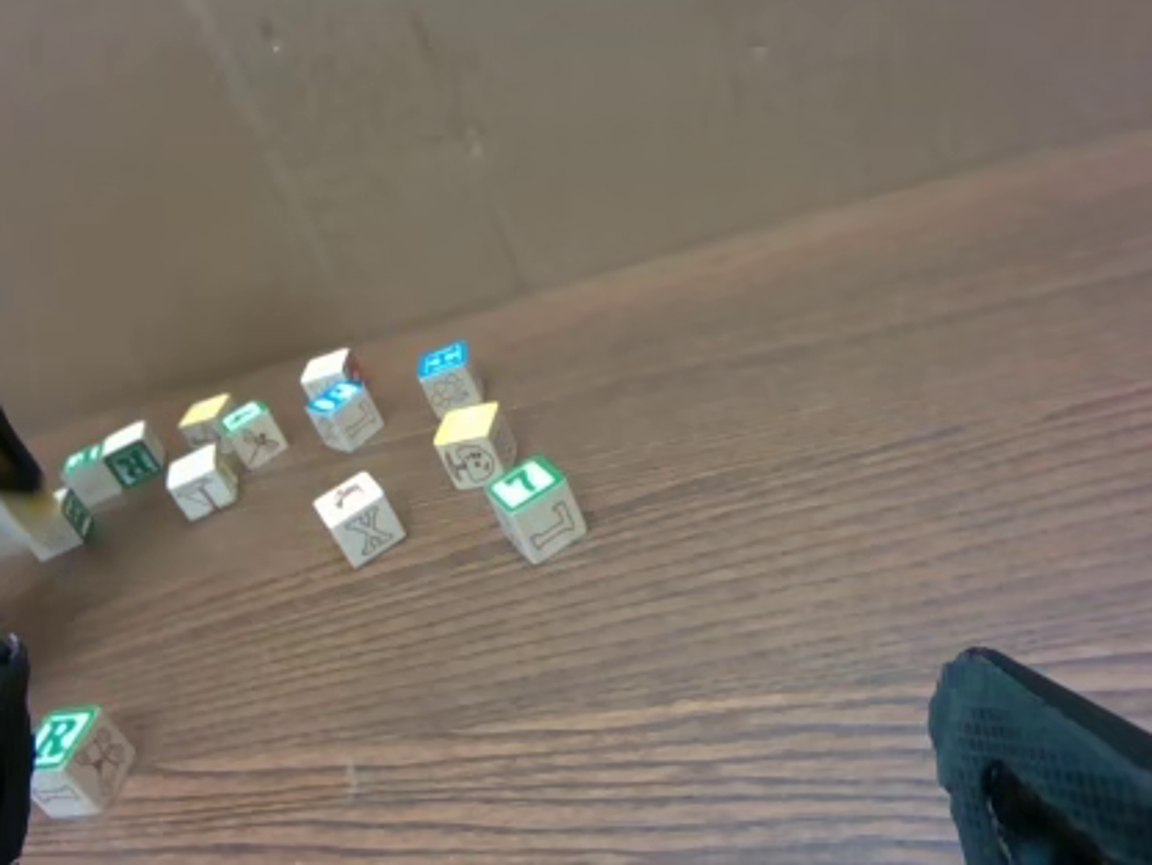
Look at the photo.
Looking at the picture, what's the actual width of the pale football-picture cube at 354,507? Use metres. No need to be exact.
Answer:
Best guess: 0.03 meters.
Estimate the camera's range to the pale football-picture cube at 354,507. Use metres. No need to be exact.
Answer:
Maybe 0.43 meters.
